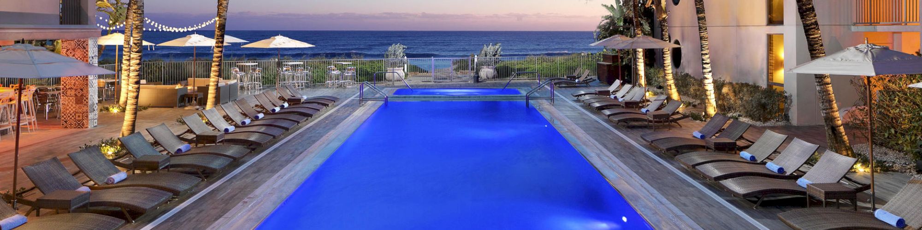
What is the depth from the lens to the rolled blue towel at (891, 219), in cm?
591.4
